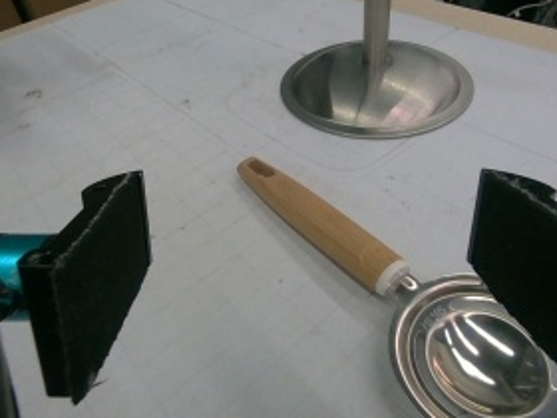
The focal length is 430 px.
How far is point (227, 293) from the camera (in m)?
0.214
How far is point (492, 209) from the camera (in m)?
0.092
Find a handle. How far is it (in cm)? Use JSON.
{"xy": [357, 251], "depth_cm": 20.3}
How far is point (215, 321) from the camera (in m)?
0.203
